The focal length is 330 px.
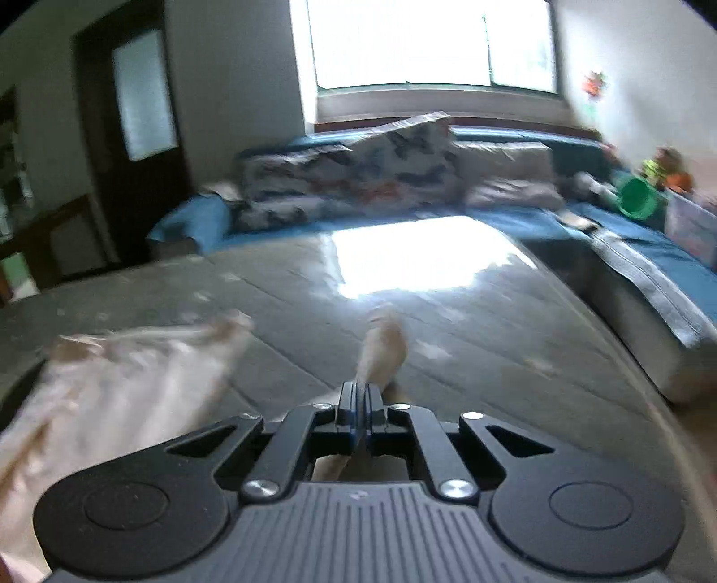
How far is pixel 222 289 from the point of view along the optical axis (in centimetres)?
39.5

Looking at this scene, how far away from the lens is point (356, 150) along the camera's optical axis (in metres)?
1.572

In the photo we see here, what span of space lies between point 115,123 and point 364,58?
2002mm

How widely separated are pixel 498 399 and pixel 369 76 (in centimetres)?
268.6

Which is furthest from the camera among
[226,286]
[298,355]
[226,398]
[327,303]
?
[226,286]

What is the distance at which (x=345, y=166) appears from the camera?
62.69 inches

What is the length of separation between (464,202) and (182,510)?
1.755 metres

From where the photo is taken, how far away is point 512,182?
1552mm

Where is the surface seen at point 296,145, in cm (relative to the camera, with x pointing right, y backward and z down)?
(-35.8, -166.7, -93.3)

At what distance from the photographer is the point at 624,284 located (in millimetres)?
1048

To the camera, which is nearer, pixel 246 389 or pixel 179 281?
pixel 246 389

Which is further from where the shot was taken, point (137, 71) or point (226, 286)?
point (137, 71)

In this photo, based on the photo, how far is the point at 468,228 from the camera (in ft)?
1.559

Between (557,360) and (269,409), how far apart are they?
23.2 cm

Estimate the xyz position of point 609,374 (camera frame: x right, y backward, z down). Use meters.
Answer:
(0.207, -0.218, 0.051)

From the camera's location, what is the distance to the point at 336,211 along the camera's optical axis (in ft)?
5.073

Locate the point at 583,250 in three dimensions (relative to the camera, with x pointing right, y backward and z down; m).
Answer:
(0.985, -1.220, -0.278)

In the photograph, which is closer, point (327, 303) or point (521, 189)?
point (327, 303)

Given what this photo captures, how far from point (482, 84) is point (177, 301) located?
2815 millimetres

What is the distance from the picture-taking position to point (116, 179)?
192.7 centimetres

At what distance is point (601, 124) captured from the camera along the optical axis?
5.496 feet

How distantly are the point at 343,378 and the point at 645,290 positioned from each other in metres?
1.267

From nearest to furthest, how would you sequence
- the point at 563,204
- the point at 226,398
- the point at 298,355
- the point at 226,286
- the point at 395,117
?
the point at 226,398, the point at 298,355, the point at 226,286, the point at 563,204, the point at 395,117
